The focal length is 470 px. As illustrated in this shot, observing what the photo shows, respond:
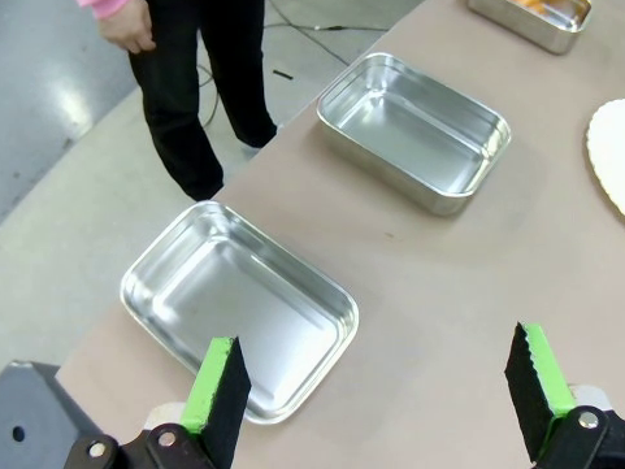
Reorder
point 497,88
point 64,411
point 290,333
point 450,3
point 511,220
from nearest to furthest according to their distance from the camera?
point 290,333, point 511,220, point 497,88, point 450,3, point 64,411

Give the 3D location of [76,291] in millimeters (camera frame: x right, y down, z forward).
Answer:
(-790, 194, 1435)

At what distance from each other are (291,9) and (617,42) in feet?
5.37

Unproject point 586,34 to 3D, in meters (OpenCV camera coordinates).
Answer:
(0.429, -0.315, 0.608)

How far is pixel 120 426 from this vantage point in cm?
38.4

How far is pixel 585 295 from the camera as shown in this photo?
0.43 meters

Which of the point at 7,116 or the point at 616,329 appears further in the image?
the point at 7,116

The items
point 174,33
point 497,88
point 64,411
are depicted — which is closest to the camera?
point 497,88

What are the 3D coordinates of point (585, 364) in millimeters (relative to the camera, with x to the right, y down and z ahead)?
(264, 130, 395)

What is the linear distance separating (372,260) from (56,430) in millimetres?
749

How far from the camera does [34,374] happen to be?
2.760ft

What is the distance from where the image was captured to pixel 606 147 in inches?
19.41

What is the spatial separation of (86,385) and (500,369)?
0.39 metres

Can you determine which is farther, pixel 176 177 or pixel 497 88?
pixel 176 177

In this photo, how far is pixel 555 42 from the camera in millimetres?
559

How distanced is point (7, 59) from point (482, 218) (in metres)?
2.42

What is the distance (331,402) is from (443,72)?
0.42 metres

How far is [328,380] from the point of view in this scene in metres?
0.40

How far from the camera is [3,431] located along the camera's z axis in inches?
30.86

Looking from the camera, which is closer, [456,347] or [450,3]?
[456,347]

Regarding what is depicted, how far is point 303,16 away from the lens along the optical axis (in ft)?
6.35

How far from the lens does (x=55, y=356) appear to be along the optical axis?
1343mm

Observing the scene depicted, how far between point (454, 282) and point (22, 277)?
155.2 centimetres
